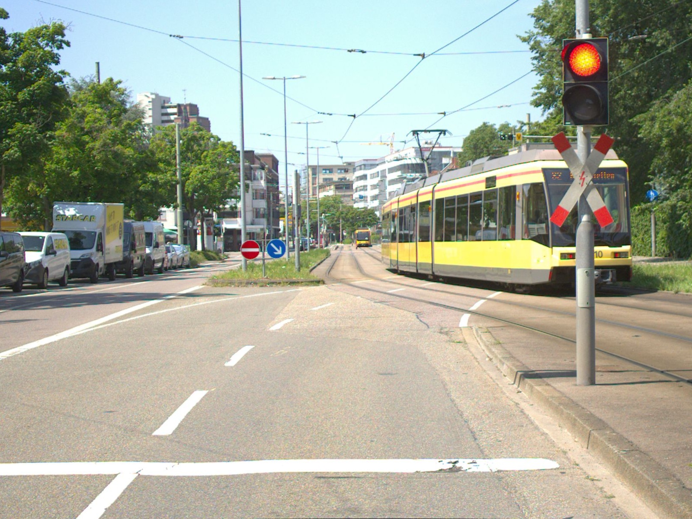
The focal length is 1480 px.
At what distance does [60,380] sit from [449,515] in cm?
850

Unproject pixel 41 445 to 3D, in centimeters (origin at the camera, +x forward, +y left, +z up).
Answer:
(1071, 219, -133)

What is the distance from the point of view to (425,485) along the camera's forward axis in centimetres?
895

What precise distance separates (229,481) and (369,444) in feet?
5.64

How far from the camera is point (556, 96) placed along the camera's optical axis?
197ft

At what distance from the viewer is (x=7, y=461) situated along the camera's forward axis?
9983mm

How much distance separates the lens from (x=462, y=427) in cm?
1134

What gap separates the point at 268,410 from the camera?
40.9ft

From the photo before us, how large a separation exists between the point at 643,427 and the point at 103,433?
4040mm

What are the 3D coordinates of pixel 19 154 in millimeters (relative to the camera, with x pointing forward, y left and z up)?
(52679, 11552, 3684)

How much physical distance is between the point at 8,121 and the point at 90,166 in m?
10.3

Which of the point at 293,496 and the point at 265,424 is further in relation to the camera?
the point at 265,424

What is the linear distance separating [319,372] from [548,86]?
45285 mm

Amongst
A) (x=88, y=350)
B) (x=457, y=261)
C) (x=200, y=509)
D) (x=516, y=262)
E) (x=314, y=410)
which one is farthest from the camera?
(x=457, y=261)

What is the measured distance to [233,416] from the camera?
12.4 metres

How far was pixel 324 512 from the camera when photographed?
8.02 metres

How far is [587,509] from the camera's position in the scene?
26.4ft

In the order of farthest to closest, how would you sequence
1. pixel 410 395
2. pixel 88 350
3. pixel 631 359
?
pixel 88 350, pixel 631 359, pixel 410 395

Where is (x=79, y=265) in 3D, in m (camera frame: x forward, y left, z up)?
(52.63, 9.42, -0.20)

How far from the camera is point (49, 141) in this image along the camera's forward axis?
54131mm

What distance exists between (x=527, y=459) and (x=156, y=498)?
104 inches

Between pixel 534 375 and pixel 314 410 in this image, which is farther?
pixel 534 375

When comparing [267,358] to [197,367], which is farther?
[267,358]
